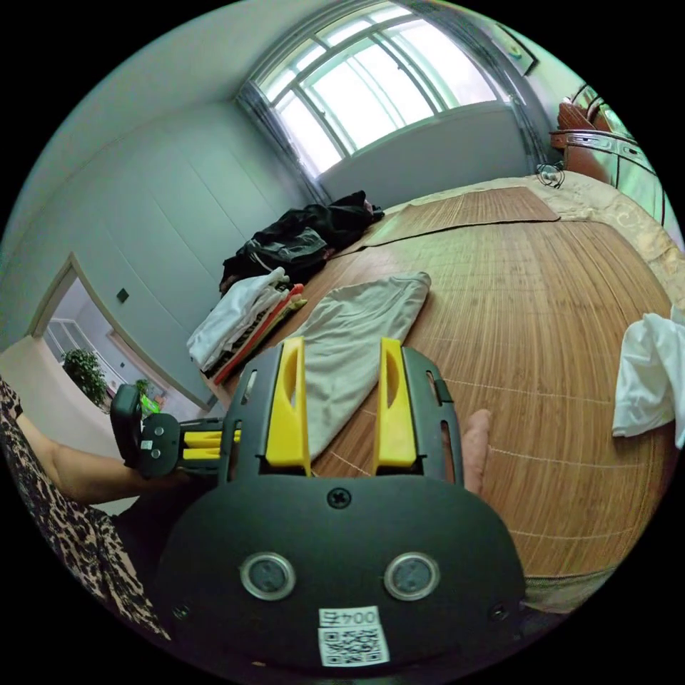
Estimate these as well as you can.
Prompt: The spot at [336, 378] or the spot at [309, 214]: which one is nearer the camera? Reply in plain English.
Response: The nearer to the camera, of the spot at [336, 378] and the spot at [309, 214], is the spot at [336, 378].

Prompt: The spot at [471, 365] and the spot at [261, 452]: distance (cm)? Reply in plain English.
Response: A string stretched from the spot at [471, 365] to the spot at [261, 452] would measure 26.0 centimeters.

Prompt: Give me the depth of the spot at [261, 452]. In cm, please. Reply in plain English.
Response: The z-distance from the camera to the spot at [261, 452] is 6.1 centimeters.

